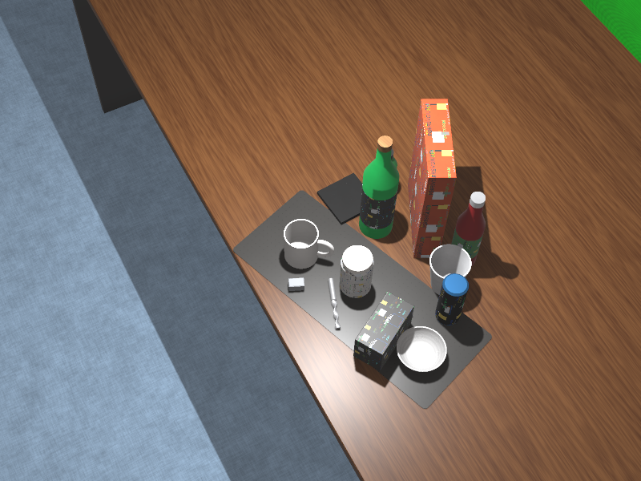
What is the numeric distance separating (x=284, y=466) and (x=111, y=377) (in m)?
0.54

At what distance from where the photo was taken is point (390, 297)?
6.436 ft

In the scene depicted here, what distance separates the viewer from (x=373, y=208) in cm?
203.2

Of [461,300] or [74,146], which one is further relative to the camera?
[74,146]

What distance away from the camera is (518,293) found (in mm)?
2062

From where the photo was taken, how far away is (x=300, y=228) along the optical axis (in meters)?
2.08

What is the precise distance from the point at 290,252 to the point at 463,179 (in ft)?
1.54

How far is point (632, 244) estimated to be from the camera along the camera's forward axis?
213.3 centimetres

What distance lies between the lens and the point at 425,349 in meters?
1.98

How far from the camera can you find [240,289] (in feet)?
9.14

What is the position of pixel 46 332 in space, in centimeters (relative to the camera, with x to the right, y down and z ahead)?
(-77.7, 26.1, 270.4)

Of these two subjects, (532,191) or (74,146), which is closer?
(532,191)

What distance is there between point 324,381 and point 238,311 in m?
0.85

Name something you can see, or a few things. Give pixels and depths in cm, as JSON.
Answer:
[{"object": "bottle", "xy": [471, 226], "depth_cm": 196.3}, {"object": "box", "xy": [431, 177], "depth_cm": 185.3}]

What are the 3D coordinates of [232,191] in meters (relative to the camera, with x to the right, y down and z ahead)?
(-0.202, -0.114, 2.196)

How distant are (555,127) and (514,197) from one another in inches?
9.52

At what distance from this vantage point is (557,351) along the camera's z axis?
1.99 m

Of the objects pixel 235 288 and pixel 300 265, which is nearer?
pixel 300 265
